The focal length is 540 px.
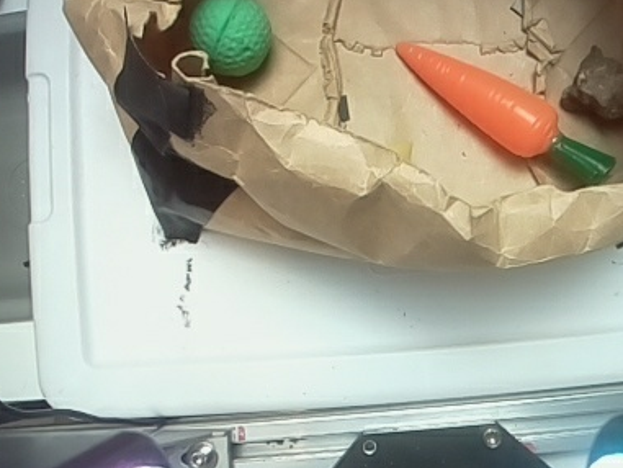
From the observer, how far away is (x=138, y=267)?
29.1cm

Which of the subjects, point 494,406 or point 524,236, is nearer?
point 524,236

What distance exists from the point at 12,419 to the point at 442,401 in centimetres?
23.2

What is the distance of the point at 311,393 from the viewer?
27.3cm

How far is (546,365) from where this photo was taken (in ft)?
0.860

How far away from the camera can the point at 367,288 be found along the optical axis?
27.7 centimetres

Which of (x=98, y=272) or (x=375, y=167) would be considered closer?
(x=375, y=167)

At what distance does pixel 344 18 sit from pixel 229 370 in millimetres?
197

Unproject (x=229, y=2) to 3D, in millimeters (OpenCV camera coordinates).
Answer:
(-41, -115, 277)

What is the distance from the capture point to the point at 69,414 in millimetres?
291

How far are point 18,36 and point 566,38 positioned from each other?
1.010 feet

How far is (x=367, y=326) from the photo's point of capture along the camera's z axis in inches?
10.81

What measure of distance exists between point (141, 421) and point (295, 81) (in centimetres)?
19.9

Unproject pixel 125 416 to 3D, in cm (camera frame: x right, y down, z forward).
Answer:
(-9.8, 9.5, 28.3)

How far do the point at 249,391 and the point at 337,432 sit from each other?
5.0cm

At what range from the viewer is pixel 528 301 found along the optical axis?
0.268 m

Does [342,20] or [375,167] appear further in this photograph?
[342,20]

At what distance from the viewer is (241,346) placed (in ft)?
0.919

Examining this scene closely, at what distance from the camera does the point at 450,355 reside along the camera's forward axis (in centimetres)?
26.8

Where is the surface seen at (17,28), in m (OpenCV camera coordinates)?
(-0.170, -0.119, 0.323)

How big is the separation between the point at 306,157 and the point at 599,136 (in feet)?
0.575
